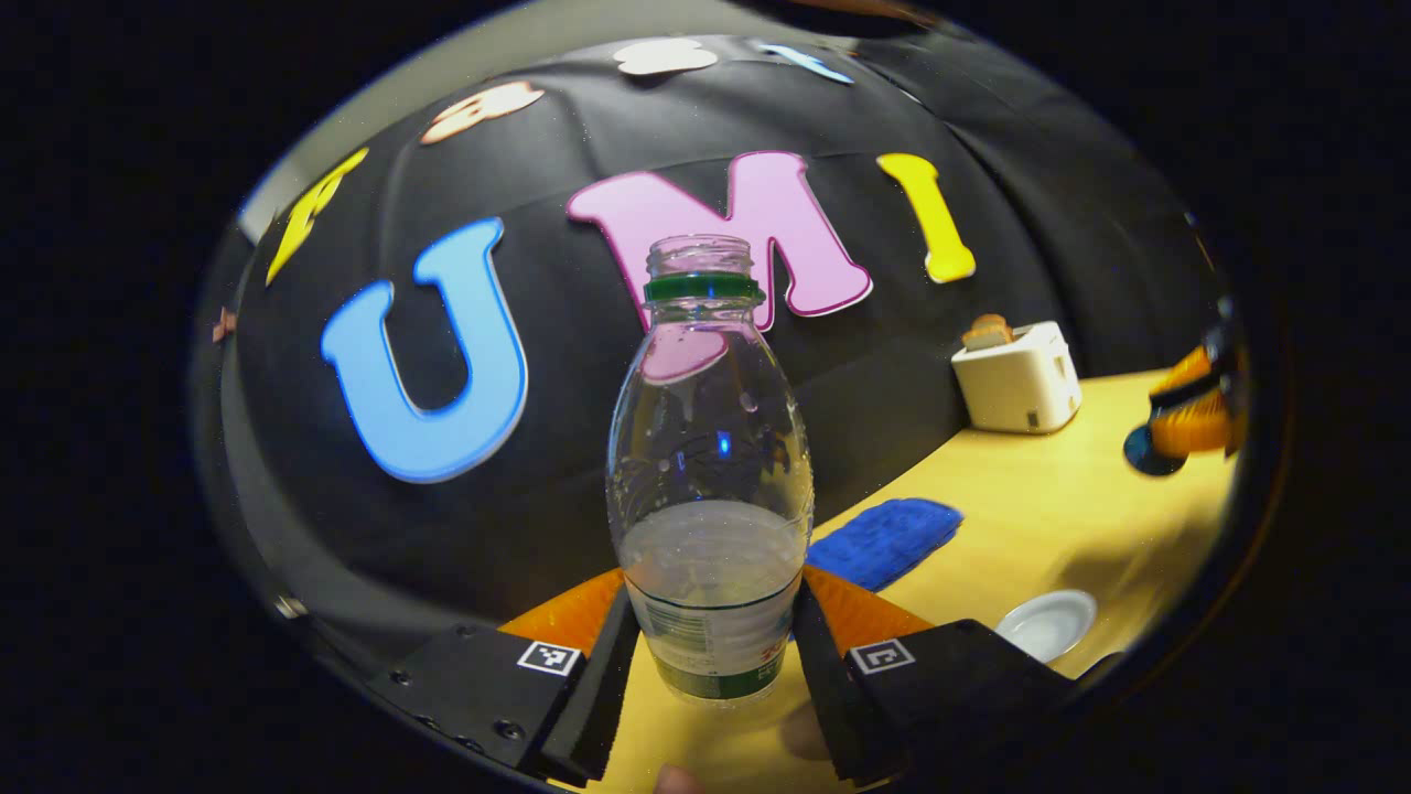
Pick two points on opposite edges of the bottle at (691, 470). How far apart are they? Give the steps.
Actual size ≈ 5.7 cm
Edge pixels: (606, 470), (810, 470)
Apparent size = 810 - 606 = 204 px
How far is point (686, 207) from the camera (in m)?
0.39
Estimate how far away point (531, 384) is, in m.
0.37
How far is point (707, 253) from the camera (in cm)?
8.6
